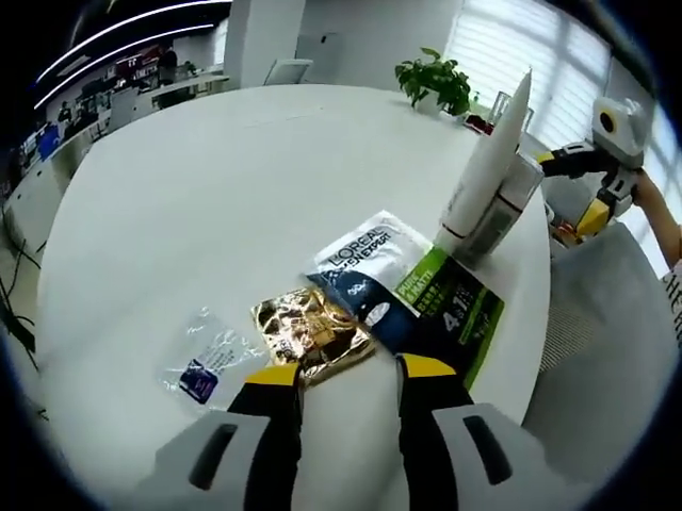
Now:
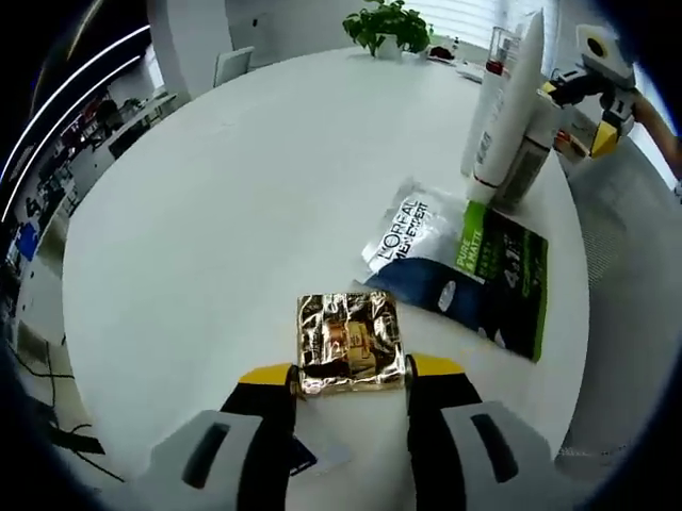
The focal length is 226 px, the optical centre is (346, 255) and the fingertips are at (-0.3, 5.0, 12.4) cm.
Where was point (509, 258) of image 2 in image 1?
[455, 304]
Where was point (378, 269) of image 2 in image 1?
[324, 271]
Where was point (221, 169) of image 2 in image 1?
[238, 157]
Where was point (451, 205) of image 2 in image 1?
[414, 244]
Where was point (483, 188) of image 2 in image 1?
[450, 237]
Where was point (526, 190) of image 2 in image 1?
[492, 248]
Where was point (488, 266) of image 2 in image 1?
[429, 304]
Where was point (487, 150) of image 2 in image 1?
[457, 199]
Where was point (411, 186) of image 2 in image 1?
[383, 218]
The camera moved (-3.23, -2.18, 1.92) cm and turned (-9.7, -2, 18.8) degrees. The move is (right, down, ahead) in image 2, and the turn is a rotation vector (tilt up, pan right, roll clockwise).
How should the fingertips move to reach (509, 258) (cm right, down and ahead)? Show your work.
Match in image 1: (455, 304)
Lens distortion: too large to triangulate
Depth ≈ 14.7 cm
Right of the camera ≈ 13.2 cm
Down from the camera ≈ 0.2 cm
From the fingertips = (right, down, depth) − fingertips = (13.2, 0.2, 14.7) − (-0.3, 5.0, 12.4) = (13.5, -4.8, 2.3) cm
Between the fingers? no
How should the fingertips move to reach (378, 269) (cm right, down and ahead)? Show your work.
Match in image 1: (324, 271)
Lens distortion: small
With the camera's turn undone = (324, 271) rotated by (9.7, 2, -18.8) degrees = (332, 238)
Shift in x = 332 − 378 = -46 px
Pixels from centre = 332 − 346 = -14 px
Depth = (focal length × move right − pixels from centre × move ahead) ÷ shift = (226 × (-3.23) − (-14) × 1.92) ÷ (-46) = (-729.98 − (-26.88)) ÷ (-46) = -703.1 ÷ (-46) = 15.3 cm
Right of the camera = (x − centre x) × depth ÷ focal length = (378 − 346) × 15.3 ÷ 226 = 2.2 cm
Down from the camera = (y − centre y) × depth ÷ focal length = (269 − 255) × 15.3 ÷ 226 = 0.9 cm
From the fingertips = (right, down, depth) − fingertips = (2.2, 0.9, 15.3) − (-0.3, 5.0, 12.4) = (2.5, -4.1, 2.9) cm
Between the fingers? no
